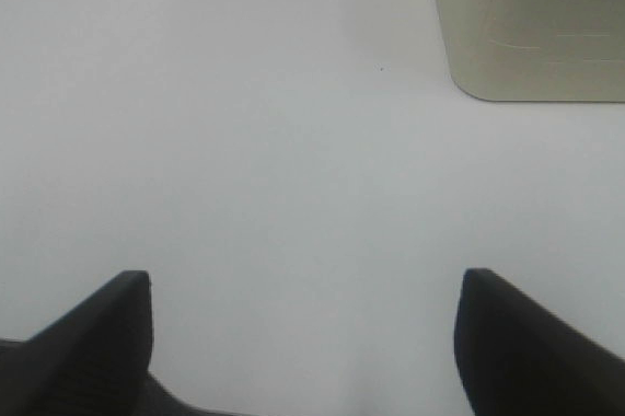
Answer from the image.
the beige box at (543,10) depth along approach from the jaw tips (inches): 9.4
gripper lateral delta to the beige box at (543,10) (inches): right: 5.9
EE-frame vertical error the beige box at (543,10) (inches): up: 1.7
